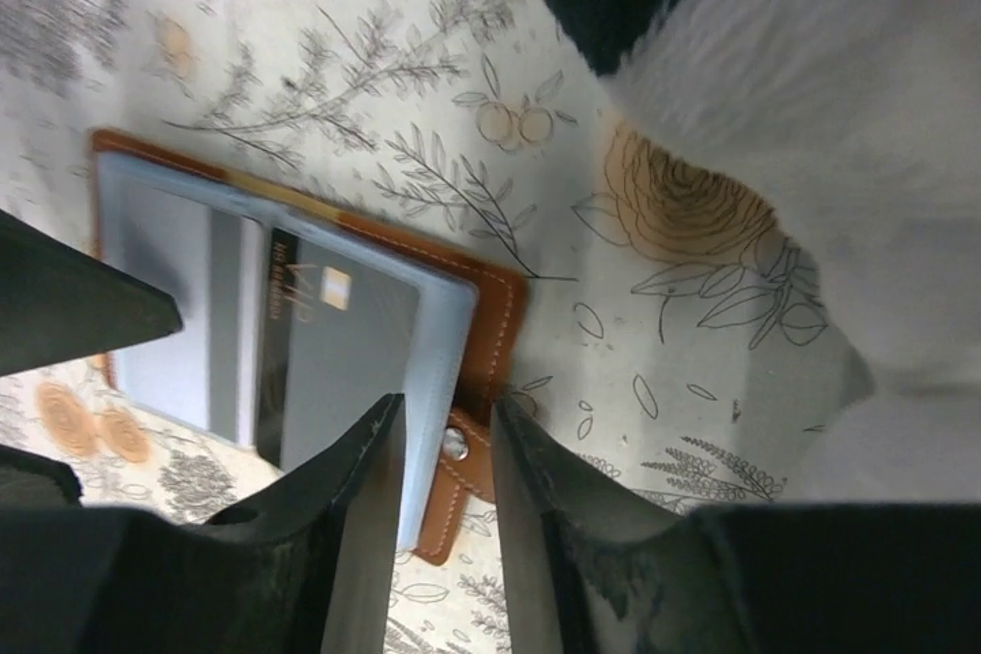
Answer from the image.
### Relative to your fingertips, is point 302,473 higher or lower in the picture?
Lower.

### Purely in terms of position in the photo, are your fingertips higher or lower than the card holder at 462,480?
Higher.

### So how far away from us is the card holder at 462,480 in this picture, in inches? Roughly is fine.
~7 inches.

